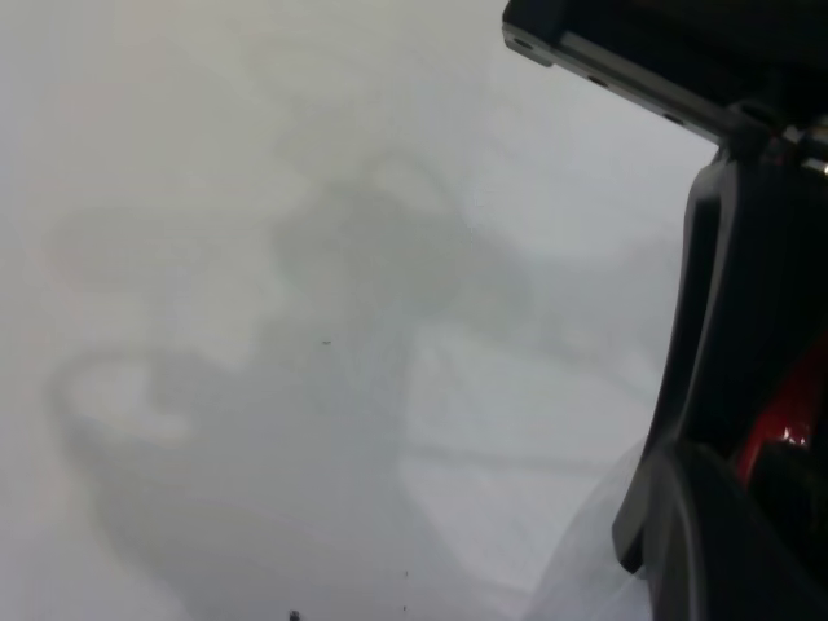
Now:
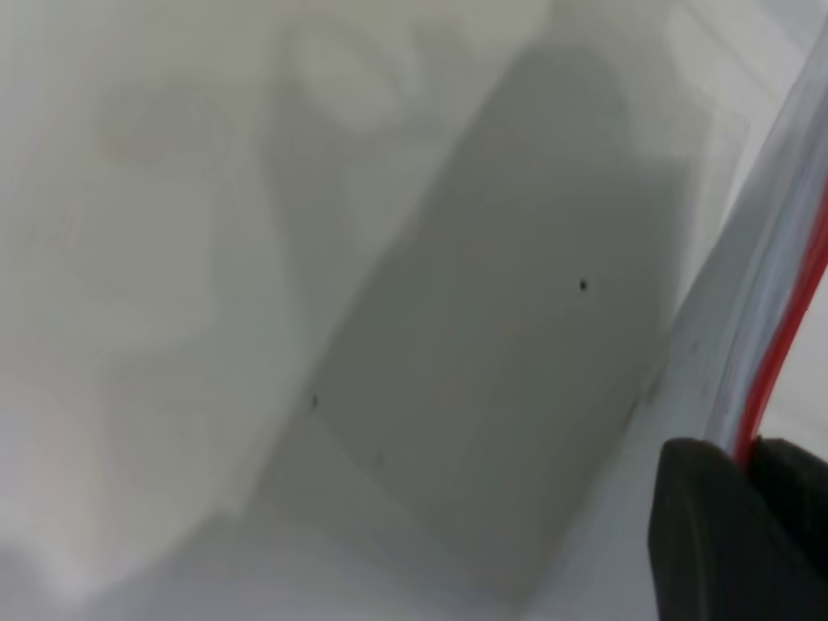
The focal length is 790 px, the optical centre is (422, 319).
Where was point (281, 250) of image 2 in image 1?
out of view
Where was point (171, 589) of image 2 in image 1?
out of view
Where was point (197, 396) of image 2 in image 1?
out of view
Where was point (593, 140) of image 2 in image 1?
[287, 401]
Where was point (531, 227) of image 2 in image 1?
[204, 556]
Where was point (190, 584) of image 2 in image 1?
out of view
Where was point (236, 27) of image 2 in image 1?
out of view
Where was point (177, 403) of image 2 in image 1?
out of view
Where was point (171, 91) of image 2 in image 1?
out of view
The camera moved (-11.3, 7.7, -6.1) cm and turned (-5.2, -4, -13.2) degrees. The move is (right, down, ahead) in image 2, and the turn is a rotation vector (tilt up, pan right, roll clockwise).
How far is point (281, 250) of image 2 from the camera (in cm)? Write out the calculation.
Match in image 1: out of view, so can't triangulate
Depth ≈ 27.0 cm
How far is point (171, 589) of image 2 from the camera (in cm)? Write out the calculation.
Match in image 1: out of view, so can't triangulate
Depth ≈ 22.3 cm
